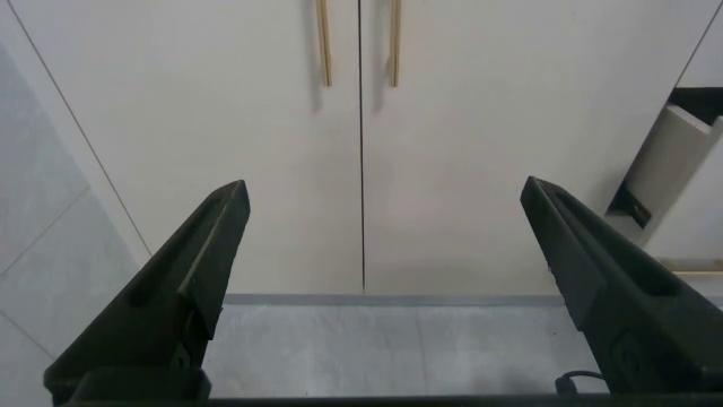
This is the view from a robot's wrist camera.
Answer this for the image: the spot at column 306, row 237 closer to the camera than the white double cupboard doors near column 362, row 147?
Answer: nope
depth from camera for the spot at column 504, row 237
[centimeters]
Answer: 63.9 centimeters
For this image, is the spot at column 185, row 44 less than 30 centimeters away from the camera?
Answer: nope
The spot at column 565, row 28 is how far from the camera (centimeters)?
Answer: 41.3 centimeters
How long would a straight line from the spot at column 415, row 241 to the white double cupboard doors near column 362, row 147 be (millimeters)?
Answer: 213 millimeters
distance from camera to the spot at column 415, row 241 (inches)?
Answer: 25.4 inches
